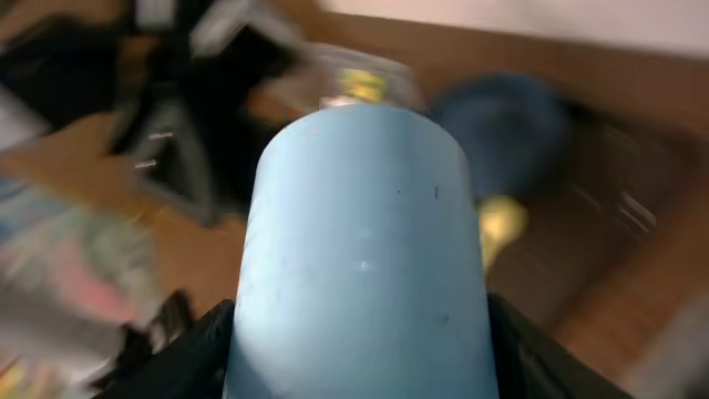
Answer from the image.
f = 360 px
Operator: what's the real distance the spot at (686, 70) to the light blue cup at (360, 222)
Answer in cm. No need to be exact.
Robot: About 49 cm.
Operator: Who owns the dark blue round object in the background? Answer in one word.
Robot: Unknown
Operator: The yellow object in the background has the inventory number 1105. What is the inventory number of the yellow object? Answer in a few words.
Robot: 1105
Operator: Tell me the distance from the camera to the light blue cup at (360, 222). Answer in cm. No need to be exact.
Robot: About 8 cm.
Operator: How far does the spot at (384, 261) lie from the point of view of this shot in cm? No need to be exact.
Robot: About 8 cm.
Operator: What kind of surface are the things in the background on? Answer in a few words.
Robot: A brown, wood-coloured surface
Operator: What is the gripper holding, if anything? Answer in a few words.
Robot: A light blue cup-like object
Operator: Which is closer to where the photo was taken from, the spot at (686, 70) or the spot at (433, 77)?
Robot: The spot at (686, 70).
